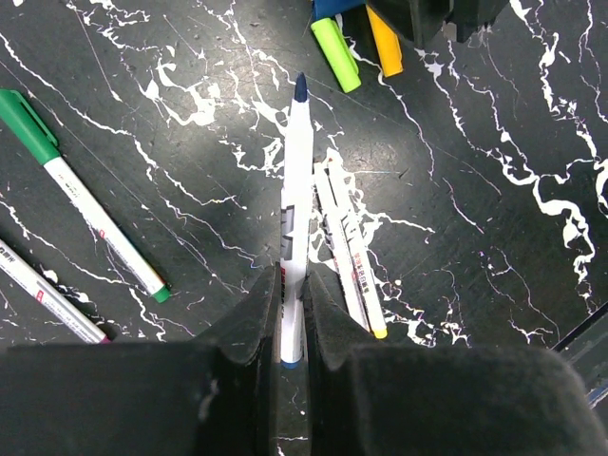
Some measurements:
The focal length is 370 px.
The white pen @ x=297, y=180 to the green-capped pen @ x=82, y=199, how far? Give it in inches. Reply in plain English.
Roughly 5.9 inches.
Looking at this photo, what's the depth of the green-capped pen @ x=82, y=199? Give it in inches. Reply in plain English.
Roughly 8.0 inches.
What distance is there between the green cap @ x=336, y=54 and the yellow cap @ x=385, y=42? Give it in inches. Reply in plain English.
approx 1.2 inches
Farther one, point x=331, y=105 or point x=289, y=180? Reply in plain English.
Point x=331, y=105, by depth.
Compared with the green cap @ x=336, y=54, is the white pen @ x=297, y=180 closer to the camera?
Yes
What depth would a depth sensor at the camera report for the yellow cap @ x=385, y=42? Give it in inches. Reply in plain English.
8.4 inches or so.
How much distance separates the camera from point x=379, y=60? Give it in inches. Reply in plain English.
Somewhere near 8.8 inches.
